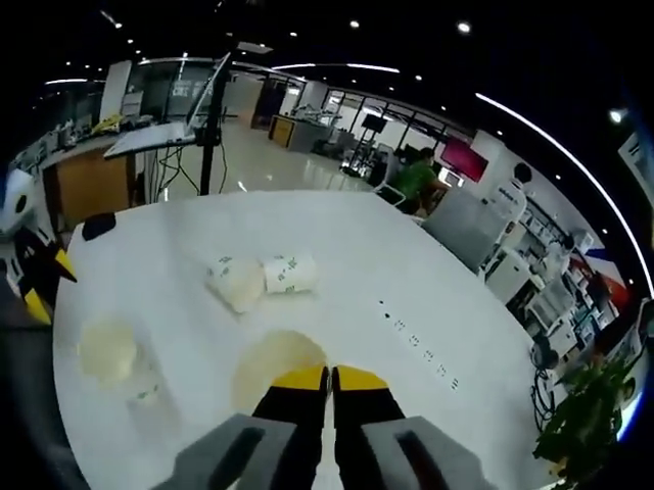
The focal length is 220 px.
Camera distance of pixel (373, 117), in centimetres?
312.9 cm
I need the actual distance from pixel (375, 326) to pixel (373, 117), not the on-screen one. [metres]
3.884 m
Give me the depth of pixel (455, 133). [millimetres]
3153 mm
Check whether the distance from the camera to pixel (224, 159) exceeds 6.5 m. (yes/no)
no
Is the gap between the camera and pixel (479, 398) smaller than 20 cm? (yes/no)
no
